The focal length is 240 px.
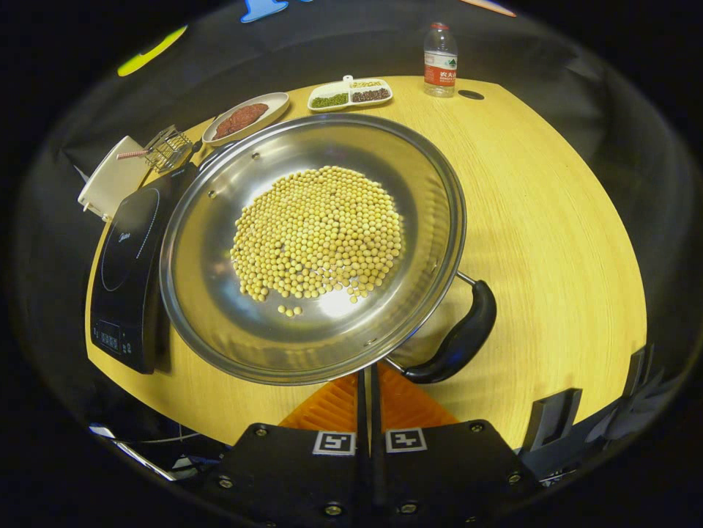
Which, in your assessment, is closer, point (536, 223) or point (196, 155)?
point (536, 223)

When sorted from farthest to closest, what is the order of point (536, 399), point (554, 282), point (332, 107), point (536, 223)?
point (332, 107) > point (536, 223) > point (554, 282) > point (536, 399)

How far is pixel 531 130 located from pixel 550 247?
28.1 cm

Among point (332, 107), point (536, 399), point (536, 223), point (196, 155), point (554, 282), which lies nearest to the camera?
point (536, 399)

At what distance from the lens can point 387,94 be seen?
327mm

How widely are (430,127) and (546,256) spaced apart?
26.2 cm

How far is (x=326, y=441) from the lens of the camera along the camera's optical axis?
0.061 metres

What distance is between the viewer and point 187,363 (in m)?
0.218

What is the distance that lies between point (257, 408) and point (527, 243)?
0.343 m

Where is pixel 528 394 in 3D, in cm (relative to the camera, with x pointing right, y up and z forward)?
(16.6, -13.9, 14.1)

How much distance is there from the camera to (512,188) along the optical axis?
0.224 m

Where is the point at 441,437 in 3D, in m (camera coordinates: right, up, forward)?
(0.032, -0.070, 0.058)

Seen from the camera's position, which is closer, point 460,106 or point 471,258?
point 471,258

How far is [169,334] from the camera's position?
23.7 cm

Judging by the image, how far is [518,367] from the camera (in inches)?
6.14

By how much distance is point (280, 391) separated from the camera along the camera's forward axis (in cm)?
18.7

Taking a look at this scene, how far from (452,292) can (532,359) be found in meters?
0.114

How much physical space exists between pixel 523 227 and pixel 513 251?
3.9 cm

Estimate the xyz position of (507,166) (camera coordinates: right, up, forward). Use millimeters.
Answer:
(206, 149, 238)

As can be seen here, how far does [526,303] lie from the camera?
0.177 meters

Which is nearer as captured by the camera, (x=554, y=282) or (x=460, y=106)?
(x=554, y=282)

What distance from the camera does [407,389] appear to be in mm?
106
